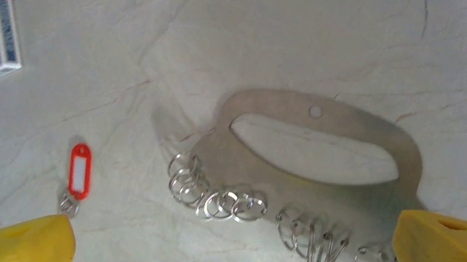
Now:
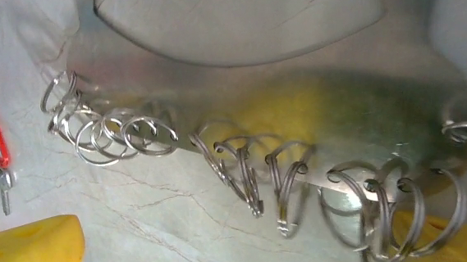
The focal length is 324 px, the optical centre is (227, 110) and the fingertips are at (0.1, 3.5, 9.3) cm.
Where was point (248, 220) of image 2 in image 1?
out of view
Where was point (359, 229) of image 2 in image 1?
out of view
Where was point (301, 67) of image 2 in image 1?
[353, 192]
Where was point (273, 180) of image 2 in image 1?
[329, 247]
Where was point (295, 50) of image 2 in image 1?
[350, 183]
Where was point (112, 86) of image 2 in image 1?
[226, 171]
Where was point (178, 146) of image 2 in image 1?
[262, 218]
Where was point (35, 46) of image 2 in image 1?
[165, 128]
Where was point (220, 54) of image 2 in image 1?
[307, 173]
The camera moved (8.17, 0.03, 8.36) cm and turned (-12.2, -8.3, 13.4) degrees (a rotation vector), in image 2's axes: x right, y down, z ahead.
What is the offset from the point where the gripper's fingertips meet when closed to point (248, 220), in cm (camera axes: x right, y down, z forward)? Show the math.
Match in image 1: out of view, so can't triangulate
Estimated depth ≈ 12.2 cm
Right of the camera = (x - centre x) · depth / focal length = (248 - 227) · 12.2 / 324 = 0.8 cm
Down from the camera = (y - centre y) · depth / focal length = (220 - 110) · 12.2 / 324 = 4.1 cm
Offset = (right, down, depth) - fingertips = (0.8, 4.1, 12.2) - (0.1, 3.5, 9.3) = (0.7, 0.6, 2.9) cm
If I closed now, would that point be between the fingertips? no
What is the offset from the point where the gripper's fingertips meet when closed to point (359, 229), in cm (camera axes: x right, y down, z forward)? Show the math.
Match in image 1: out of view, so can't triangulate
Estimated depth ≈ 10.0 cm
Right of the camera = (x - centre x) · depth / focal length = (359 - 227) · 10.0 / 324 = 4.1 cm
Down from the camera = (y - centre y) · depth / focal length = (229 - 110) · 10.0 / 324 = 3.7 cm
Offset = (right, down, depth) - fingertips = (4.1, 3.7, 10.0) - (0.1, 3.5, 9.3) = (4.0, 0.2, 0.7) cm
If I closed now, would that point be between the fingertips? maybe
